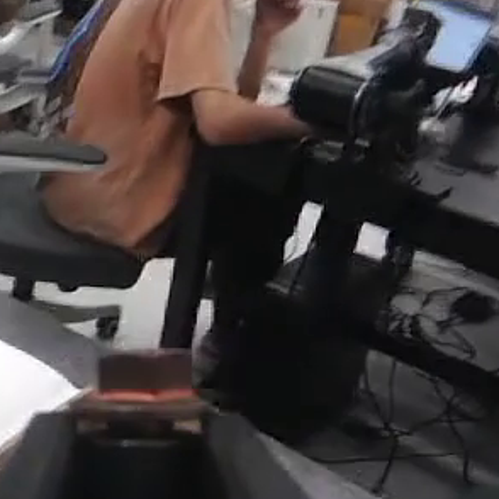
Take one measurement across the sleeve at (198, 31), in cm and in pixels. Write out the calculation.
Actual span ~ 11.0 cm
Opposite edges: (166, 35), (228, 29)
Span in the image = sqrt((228 - 166)**2 + (35 - 29)**2) = 62 px
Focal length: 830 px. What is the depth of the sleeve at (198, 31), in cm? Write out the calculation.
Depth = focal length * actual span / span in the image = 830 * 11.0 / 62 = 147.3 cm
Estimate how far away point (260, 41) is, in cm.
168.9
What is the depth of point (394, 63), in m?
1.177
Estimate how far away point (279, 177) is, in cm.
140.4
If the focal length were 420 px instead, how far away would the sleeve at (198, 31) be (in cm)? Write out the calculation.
Depth = focal length * actual span / span in the image = 420 * 11.0 / 62 = 74.5 cm
